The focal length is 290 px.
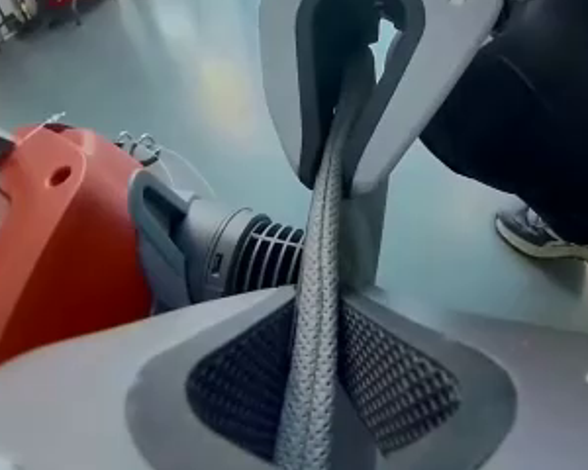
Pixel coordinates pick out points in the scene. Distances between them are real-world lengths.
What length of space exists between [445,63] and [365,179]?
0.050 metres

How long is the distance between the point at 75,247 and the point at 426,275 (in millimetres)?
530

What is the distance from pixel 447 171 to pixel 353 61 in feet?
1.878

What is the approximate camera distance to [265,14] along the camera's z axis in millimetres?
97

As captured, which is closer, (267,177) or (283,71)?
(283,71)

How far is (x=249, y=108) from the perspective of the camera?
2.512 ft

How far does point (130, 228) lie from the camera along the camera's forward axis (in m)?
0.120

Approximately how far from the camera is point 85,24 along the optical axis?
131.9 cm

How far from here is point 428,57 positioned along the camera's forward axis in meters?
0.083

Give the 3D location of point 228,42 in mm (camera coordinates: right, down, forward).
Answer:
(-266, -715, 951)

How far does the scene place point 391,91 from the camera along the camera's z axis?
9.2 cm

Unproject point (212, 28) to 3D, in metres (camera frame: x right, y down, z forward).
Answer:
(-0.364, -0.844, 1.022)

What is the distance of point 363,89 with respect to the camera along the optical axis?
0.379 ft

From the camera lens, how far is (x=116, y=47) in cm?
108.2

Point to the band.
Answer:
(316, 298)

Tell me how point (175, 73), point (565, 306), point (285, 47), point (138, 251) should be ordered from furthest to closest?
point (175, 73) > point (565, 306) > point (138, 251) > point (285, 47)

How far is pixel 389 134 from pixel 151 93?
3.355ft

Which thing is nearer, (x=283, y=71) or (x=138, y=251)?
(x=283, y=71)
